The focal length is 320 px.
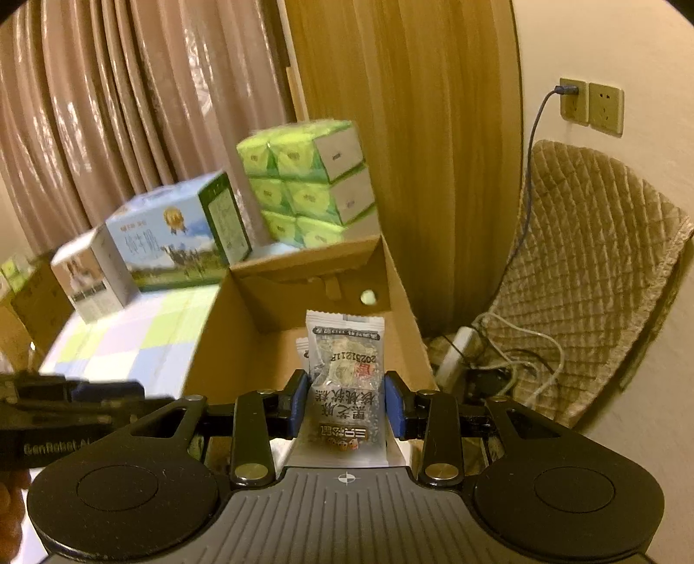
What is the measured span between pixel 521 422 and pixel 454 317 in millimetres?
906

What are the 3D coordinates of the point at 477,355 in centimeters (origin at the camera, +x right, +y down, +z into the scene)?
(32.4, 13.5, 74.8)

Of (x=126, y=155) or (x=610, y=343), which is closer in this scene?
(x=610, y=343)

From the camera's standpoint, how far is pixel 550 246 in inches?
22.42

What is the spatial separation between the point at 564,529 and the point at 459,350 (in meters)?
0.69

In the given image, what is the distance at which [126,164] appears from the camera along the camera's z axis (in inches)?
45.79

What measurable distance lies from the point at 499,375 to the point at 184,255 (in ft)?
2.42

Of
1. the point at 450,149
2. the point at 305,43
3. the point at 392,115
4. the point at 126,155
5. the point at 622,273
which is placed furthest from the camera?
the point at 126,155

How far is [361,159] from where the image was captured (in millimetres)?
516

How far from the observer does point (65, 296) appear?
113.5cm

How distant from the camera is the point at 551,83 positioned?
1.510ft

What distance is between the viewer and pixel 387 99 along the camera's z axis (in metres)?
0.56

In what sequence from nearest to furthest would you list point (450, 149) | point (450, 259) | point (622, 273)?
point (622, 273), point (450, 149), point (450, 259)

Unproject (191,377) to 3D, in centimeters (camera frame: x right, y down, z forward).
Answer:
(-14.4, 7.2, 27.5)

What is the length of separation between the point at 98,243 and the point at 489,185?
0.92 metres

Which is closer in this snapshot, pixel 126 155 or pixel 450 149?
pixel 450 149

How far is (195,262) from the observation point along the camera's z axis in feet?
1.95

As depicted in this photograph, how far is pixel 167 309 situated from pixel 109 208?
120.9 cm

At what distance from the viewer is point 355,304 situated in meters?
0.46

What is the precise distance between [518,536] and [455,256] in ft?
2.72

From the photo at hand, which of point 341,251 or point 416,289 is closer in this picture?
point 341,251

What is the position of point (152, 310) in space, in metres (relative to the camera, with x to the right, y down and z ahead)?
(-0.409, 0.021, 0.604)

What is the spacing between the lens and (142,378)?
457 millimetres
